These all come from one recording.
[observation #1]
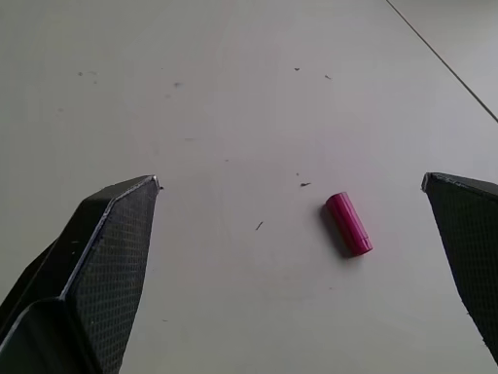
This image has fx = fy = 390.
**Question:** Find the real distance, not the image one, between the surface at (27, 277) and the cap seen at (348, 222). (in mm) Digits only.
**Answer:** 171

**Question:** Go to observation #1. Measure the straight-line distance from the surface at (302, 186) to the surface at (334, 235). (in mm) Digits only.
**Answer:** 32

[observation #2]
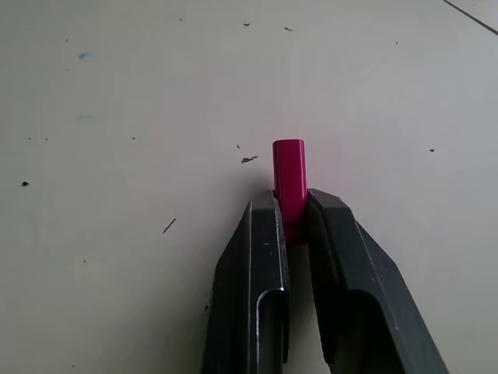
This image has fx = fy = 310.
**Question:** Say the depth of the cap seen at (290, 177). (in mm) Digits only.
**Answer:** 96

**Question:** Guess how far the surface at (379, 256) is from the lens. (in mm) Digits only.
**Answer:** 68

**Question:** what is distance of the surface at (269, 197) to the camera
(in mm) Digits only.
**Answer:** 91

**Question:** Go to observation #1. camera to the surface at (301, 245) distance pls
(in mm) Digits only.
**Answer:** 203

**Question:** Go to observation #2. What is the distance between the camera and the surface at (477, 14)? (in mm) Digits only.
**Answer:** 191

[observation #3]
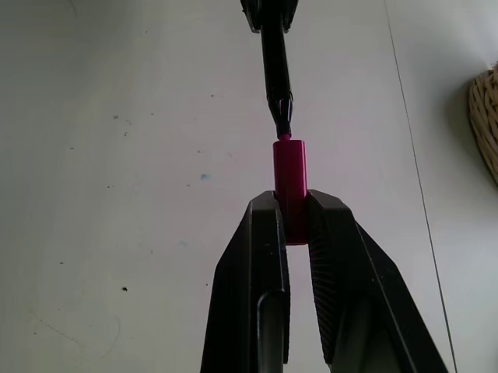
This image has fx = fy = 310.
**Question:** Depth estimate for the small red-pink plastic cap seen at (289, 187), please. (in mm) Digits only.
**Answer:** 96

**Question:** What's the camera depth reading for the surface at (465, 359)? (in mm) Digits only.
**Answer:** 236

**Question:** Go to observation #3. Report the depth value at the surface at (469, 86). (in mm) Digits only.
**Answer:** 396

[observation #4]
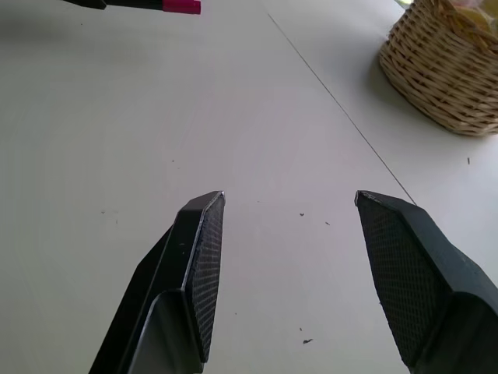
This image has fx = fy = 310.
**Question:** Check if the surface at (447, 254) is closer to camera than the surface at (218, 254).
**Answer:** Yes.

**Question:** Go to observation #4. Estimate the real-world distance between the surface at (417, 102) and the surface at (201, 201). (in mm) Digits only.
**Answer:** 392

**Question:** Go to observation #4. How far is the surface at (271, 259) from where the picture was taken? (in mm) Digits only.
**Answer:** 206

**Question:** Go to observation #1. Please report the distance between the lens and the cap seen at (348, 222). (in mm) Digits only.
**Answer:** 207

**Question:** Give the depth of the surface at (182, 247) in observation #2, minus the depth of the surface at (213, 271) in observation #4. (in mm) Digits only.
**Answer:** 22

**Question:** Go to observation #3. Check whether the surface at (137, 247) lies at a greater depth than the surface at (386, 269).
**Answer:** Yes.

